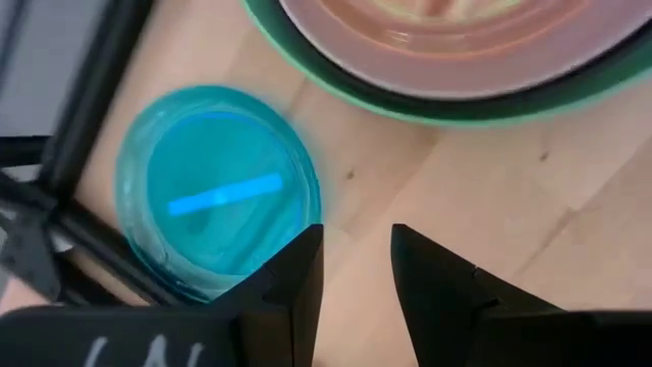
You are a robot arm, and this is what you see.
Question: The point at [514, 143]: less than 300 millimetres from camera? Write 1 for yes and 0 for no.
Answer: 1

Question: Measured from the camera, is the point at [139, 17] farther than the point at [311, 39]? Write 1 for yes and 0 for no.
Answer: 1

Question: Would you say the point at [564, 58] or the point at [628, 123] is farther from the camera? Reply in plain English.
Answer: The point at [628, 123] is the farther one.

